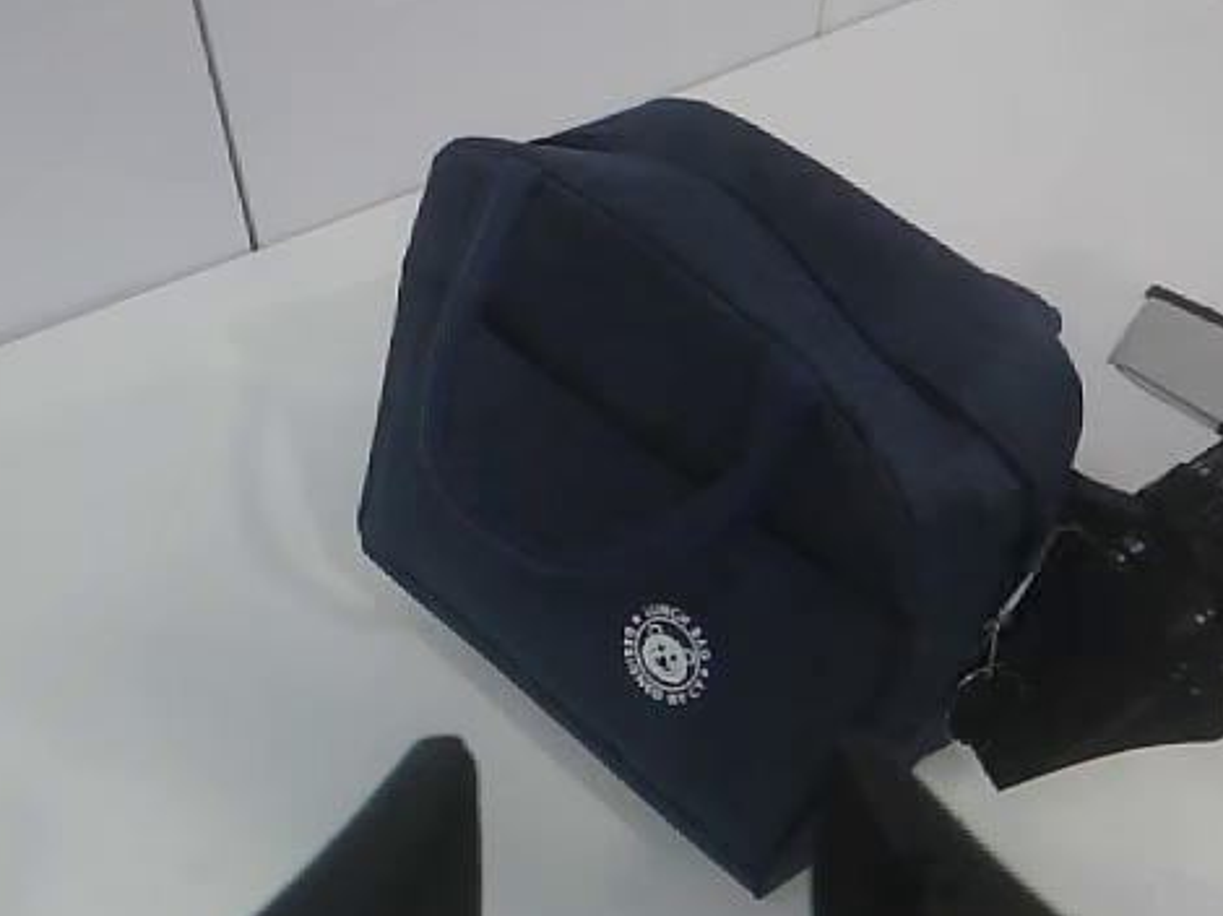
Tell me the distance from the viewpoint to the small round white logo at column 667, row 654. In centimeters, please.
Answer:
42
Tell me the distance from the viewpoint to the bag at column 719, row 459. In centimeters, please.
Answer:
38
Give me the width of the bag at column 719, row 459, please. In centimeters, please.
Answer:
22
